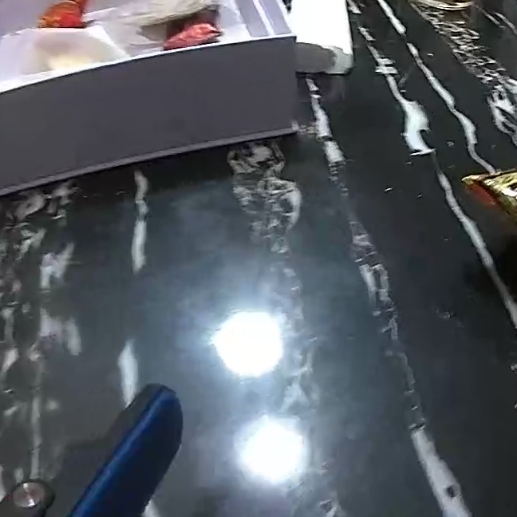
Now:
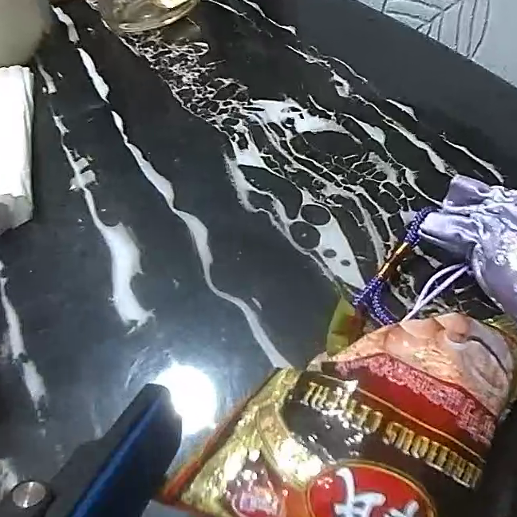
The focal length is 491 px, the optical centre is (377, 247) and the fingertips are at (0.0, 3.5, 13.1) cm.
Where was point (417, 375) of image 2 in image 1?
out of view
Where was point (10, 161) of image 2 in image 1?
[339, 32]
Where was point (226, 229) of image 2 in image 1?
[484, 133]
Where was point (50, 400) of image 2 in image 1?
[346, 165]
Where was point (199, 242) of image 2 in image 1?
[467, 131]
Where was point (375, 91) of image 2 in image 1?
out of view
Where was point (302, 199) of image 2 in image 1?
out of view
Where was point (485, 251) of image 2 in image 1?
out of view
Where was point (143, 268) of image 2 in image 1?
[429, 128]
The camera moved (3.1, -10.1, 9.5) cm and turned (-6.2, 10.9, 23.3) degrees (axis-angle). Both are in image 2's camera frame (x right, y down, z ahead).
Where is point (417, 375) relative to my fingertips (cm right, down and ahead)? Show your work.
Match in image 1: out of view, so can't triangulate
Depth by eye ≈ 10.2 cm
Right of the camera = (x - centre x) × depth / focal length = (417 - 377) × 10.2 / 491 = 0.8 cm
Down from the camera = (y - centre y) × depth / focal length = (375 - 247) × 10.2 / 491 = 2.7 cm
Offset = (right, down, depth) - fingertips = (0.8, 2.7, 10.2) - (0.0, 3.5, 13.1) = (0.8, -0.8, -2.9) cm
Between the fingers? maybe
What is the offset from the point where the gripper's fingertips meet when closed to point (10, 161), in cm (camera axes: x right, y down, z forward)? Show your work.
Match in image 1: (339, 32)
Lens distortion: significant, but it mostly cancels in the depth
Corrected for the turn = (339, 32) rotated by (6.2, -10.9, -23.3) degrees = (136, 10)
Parallax in y = 10 - 161 = -151 px
Pixels from centre = 10 - 247 = -237 px
Depth = (focal length × move down - pixels from centre × move ahead) / parallax = (491 × (-10.1) - (-237) × 9.5) / (-151) = (-4959.1 - (-2251.5)) / (-151) = -2707.6 / (-151) = 17.9 cm
Right of the camera ≈ -17.1 cm
Down from the camera ≈ -4.0 cm
Offset = (right, down, depth) - fingertips = (-17.1, -4.0, 17.9) - (0.0, 3.5, 13.1) = (-17.1, -7.5, 4.8) cm
Between the fingers? no
